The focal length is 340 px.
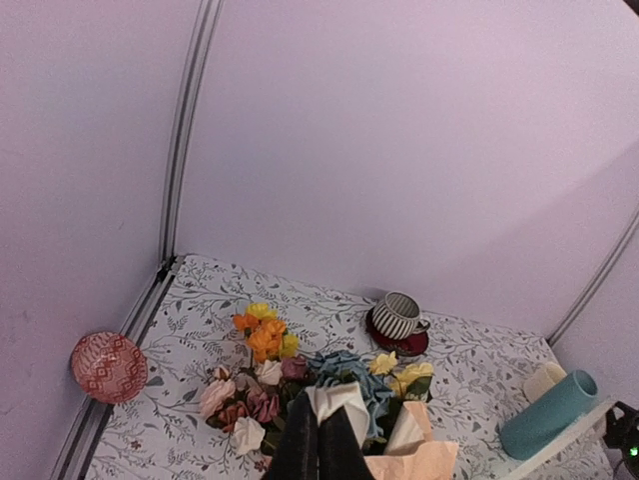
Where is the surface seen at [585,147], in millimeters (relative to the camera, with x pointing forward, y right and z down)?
(615, 638, -208)

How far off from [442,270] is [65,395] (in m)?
0.810

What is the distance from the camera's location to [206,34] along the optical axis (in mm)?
509

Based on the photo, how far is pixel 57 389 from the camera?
0.340m

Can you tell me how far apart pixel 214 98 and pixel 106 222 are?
30.9 cm

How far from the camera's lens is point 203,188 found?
2.249 ft

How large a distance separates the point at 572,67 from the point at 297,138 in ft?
2.047

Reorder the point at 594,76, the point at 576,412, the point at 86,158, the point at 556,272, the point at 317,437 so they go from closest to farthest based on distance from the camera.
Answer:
1. the point at 317,437
2. the point at 86,158
3. the point at 576,412
4. the point at 594,76
5. the point at 556,272

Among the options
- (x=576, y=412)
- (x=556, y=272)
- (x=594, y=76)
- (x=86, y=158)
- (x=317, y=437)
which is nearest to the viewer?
(x=317, y=437)

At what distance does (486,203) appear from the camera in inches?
27.43

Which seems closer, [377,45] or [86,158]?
[86,158]

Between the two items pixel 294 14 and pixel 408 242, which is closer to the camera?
pixel 294 14

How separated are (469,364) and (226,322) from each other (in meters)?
0.569

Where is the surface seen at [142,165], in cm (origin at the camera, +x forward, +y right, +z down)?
(50.7, -28.9, -11.6)

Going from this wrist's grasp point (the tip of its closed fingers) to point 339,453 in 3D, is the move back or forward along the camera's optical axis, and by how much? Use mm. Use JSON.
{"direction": "back", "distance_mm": 31}

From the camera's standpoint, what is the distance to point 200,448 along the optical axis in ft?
1.316

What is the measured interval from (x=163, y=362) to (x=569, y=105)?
957 millimetres

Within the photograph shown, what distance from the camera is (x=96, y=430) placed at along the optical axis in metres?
0.366

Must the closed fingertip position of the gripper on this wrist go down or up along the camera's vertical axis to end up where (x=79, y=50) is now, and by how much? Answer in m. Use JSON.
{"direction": "up", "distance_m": 0.232}

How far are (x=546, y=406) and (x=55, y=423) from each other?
2.627 feet

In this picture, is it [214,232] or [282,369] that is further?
[214,232]

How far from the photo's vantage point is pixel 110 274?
0.480 metres

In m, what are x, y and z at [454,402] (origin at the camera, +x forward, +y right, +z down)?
(0.609, 0.287, 0.346)

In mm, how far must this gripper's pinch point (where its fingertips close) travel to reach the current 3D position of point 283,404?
403

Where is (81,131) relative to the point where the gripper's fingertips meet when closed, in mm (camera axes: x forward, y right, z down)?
(209, -260, -166)

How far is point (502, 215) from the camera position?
0.711 meters

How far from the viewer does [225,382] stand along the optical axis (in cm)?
46.3
